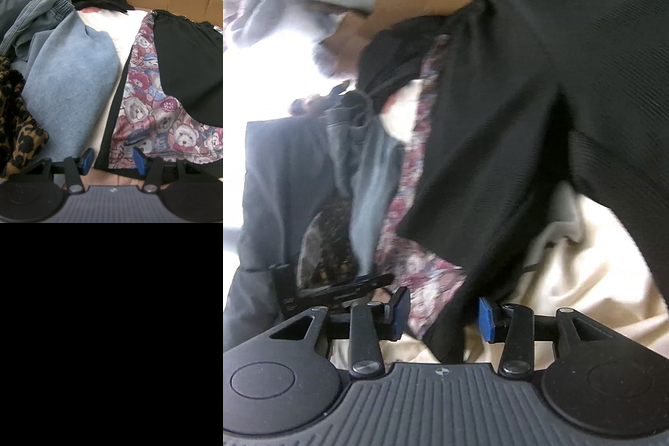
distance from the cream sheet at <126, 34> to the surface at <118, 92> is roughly 18.5 cm
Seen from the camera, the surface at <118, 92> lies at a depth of 18.9 cm.
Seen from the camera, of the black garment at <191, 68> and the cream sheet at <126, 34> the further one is the cream sheet.
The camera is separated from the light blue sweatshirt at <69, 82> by 17.1 cm.
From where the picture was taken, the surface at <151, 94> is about 18.8 cm away.
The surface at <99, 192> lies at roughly 5.5 cm from the camera.
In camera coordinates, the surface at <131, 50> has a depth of 23.4 cm.
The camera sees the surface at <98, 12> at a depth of 29.1 cm.
